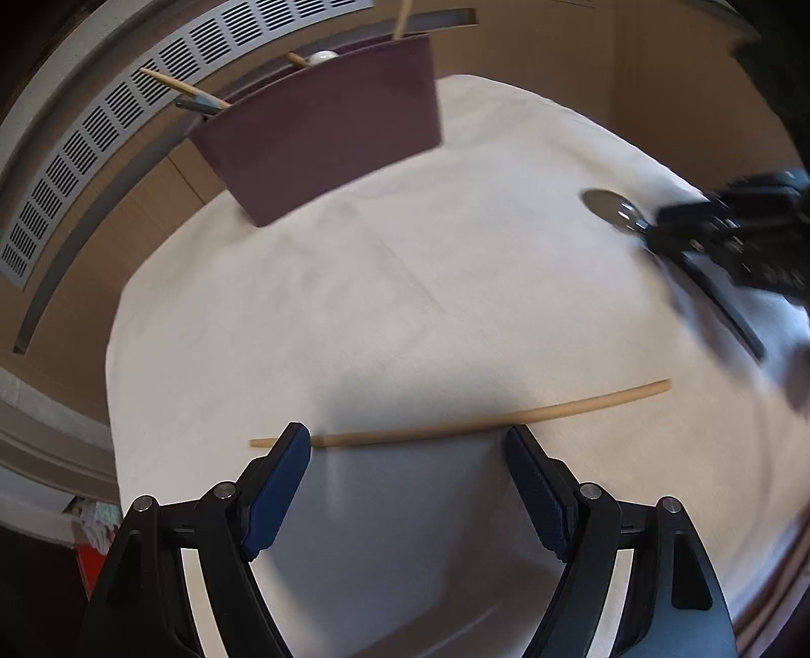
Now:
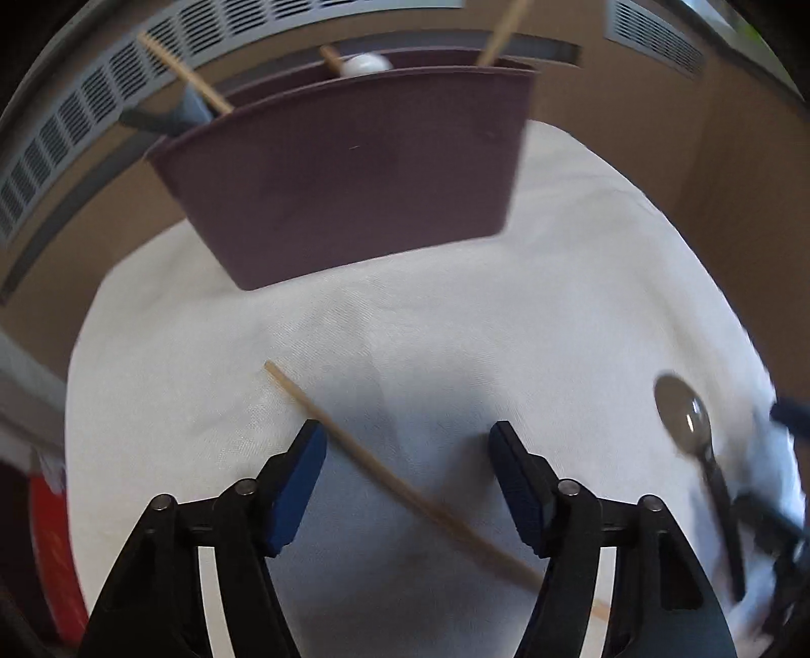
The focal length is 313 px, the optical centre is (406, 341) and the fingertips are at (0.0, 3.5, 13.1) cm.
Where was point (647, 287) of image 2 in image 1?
[555, 145]
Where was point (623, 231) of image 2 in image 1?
[531, 119]
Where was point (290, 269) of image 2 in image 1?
[296, 199]
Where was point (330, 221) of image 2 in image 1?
[321, 157]
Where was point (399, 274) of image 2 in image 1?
[376, 182]
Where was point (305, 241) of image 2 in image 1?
[306, 174]
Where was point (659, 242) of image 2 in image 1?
[559, 119]
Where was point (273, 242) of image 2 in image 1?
[285, 179]
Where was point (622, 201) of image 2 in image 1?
[526, 104]
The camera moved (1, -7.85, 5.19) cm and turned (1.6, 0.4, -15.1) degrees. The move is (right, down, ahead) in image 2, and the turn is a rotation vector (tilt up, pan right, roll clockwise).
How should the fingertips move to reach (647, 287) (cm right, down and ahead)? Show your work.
Same point in image 1: (555, 145)
Lens distortion: too large to triangulate
Estimated depth: about 13.7 cm
Right of the camera: about 13.7 cm
Down from the camera: about -3.0 cm
From the fingertips = (right, down, depth) - fingertips = (13.7, -3.0, 13.7) - (0.0, 3.5, 13.1) = (13.7, -6.5, 0.6) cm
Between the fingers? no
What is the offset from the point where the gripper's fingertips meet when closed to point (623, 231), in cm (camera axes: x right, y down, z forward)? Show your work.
Same point in image 1: (531, 119)
Lens distortion: too large to triangulate
Estimated depth: about 15.7 cm
Right of the camera: about 14.0 cm
Down from the camera: about -7.1 cm
From the fingertips = (right, down, depth) - fingertips = (14.0, -7.1, 15.7) - (0.0, 3.5, 13.1) = (14.0, -10.6, 2.6) cm
Between the fingers? no
